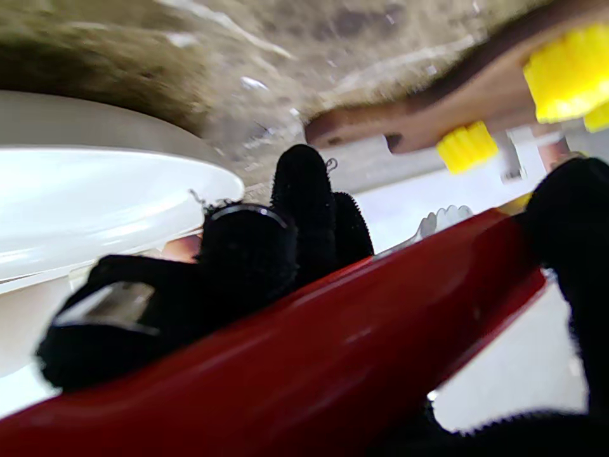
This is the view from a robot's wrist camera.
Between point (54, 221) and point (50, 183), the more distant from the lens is point (54, 221).
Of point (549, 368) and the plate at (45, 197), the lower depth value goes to the plate at (45, 197).
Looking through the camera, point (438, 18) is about 152 mm away.
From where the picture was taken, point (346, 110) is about 224 mm away.
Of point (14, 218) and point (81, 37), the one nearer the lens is point (81, 37).
